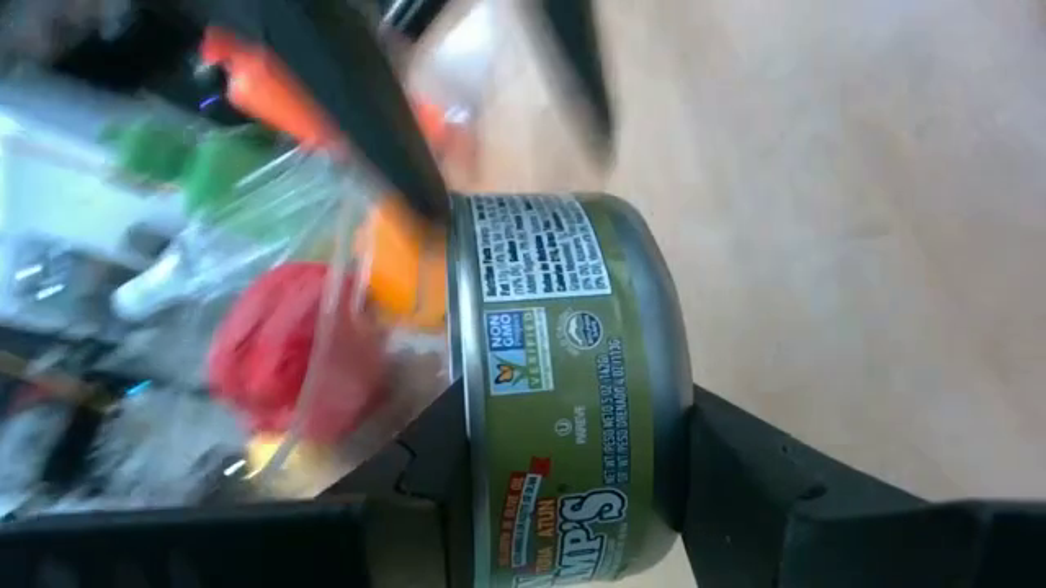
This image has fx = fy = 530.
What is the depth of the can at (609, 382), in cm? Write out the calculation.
Actual span ≈ 3.8 cm
Edges: (465, 394), (692, 376)
Span in the image = √((692 − 465)² + (394 − 376)²) = 228 px
Depth = focal length × actual span / span in the image = 530 × 3.8 / 228 = 8.8 cm
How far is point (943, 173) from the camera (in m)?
0.150
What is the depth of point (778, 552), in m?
0.060
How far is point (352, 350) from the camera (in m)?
0.253
